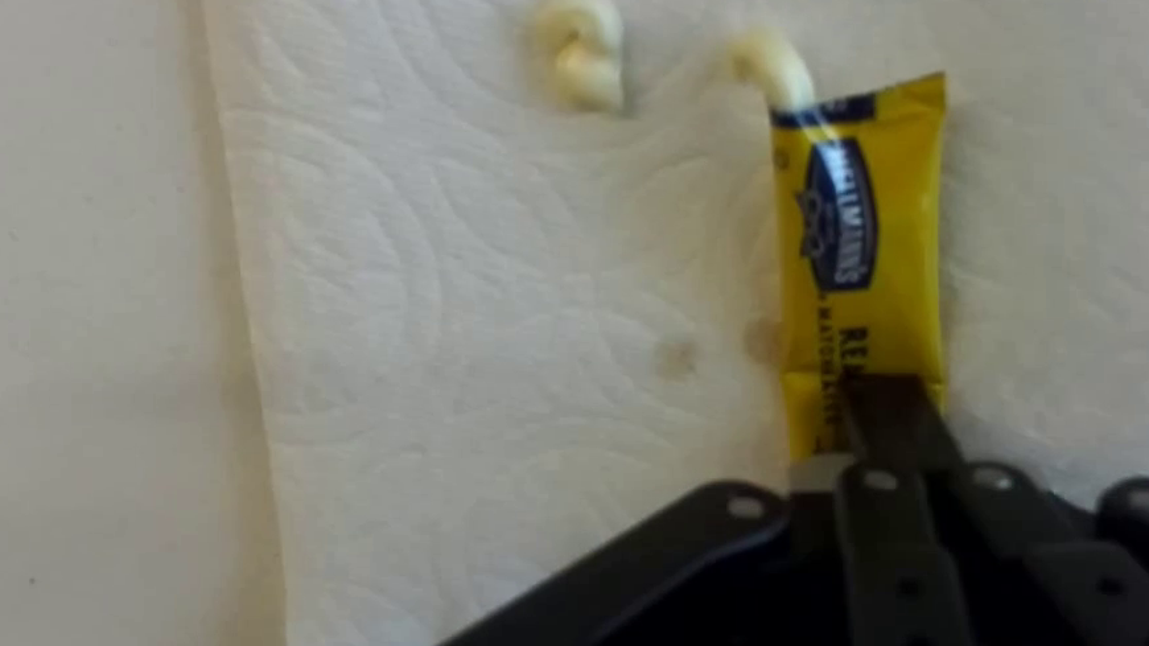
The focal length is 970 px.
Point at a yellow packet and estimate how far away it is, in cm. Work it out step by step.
Location: (855, 145)
Edge pixels: (781, 269), (936, 263)
Size in the image = √((936 - 781)² + (269 - 263)²) = 155 px
Real size ≈ 2.5 cm
Depth = focal length · real size / size in the image = 970 · 2.5 / 155 = 15.6 cm
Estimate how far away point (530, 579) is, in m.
0.19
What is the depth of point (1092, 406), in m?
0.17
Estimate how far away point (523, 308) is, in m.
0.17
